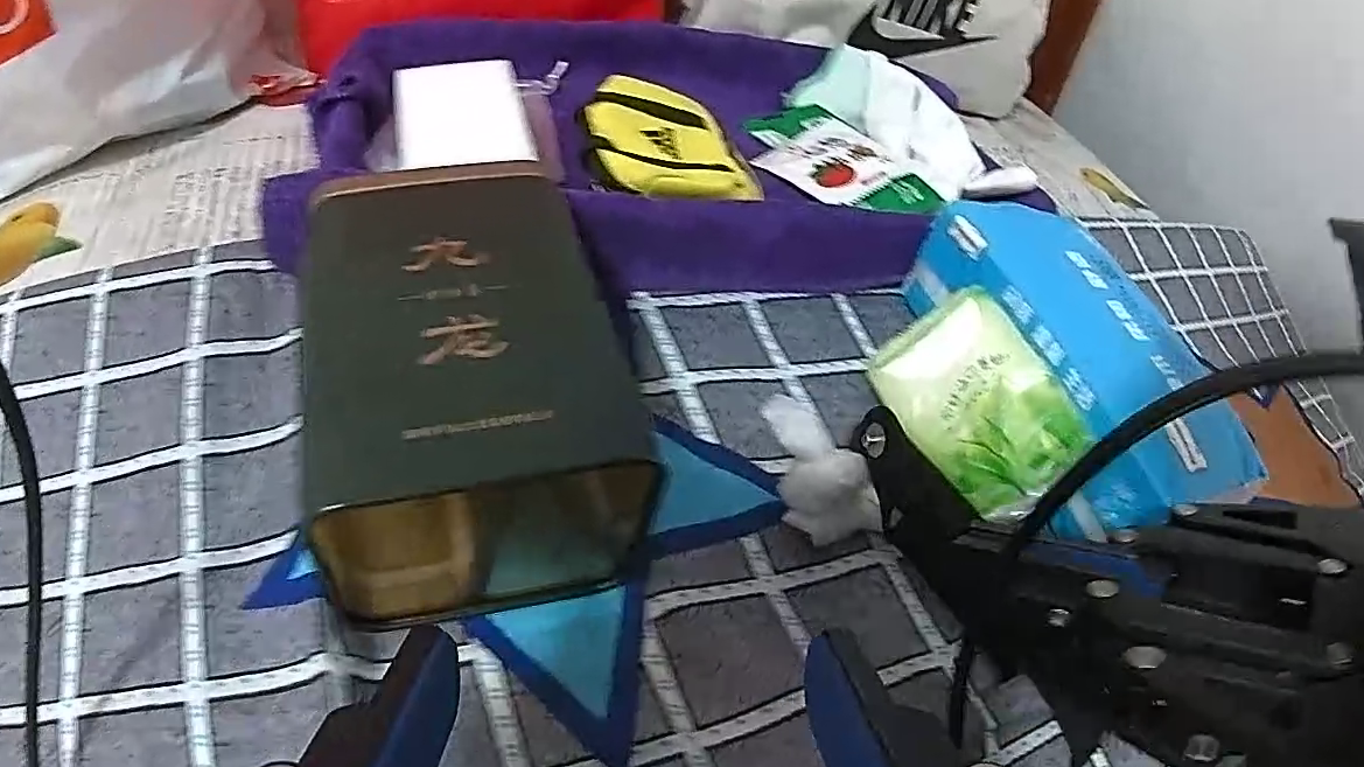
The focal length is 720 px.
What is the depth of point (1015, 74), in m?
0.462
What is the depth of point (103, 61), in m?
0.239
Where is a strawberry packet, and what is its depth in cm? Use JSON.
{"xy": [838, 162], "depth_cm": 32.7}
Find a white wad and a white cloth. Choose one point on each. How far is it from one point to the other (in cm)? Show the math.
White wad: pixel (820, 480), depth ≈ 20.4 cm
White cloth: pixel (914, 110), depth ≈ 34.0 cm
Offset across the image ≈ 22.2 cm
Depth offset = 34.0 − 20.4 = 13.6 cm
Straight-line distance = √(offset across the image² + depth offset²) = √(22.2² + 13.6²) = 26.0 cm
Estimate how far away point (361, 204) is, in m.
0.187
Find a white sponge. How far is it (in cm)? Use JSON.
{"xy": [459, 116], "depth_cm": 25.5}
